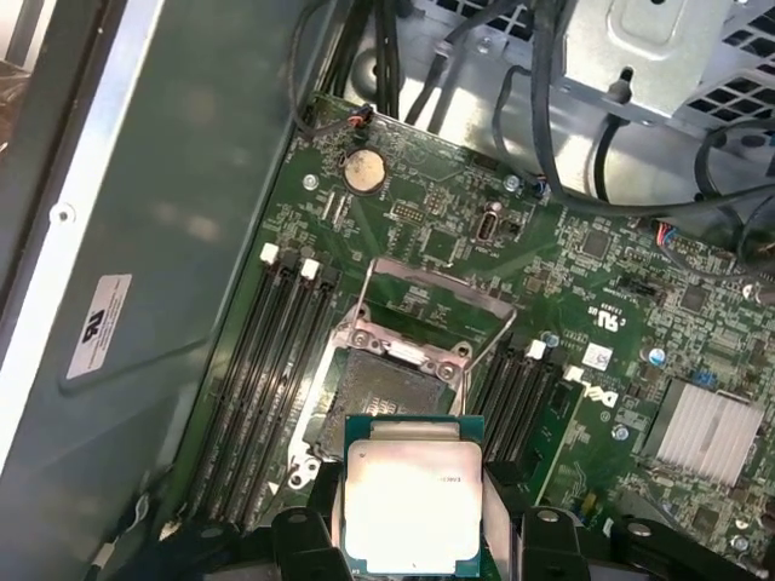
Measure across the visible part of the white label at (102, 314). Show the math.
Real size ≈ 3.0 cm
Edge pixels: (82, 374), (116, 275)
Size in the image = √((116 − 82)² + (374 − 275)²) = 105 px
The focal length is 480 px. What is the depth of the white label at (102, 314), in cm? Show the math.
Depth = focal length × real size ÷ size in the image = 480 × 3.0 ÷ 105 = 13.7 cm
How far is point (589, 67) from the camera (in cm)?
16.0
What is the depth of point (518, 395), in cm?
24.7
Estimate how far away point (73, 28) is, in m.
0.091
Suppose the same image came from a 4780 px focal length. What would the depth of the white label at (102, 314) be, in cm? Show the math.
Depth = focal length × real size ÷ size in the image = 4780 × 3.0 ÷ 105 = 136.6 cm
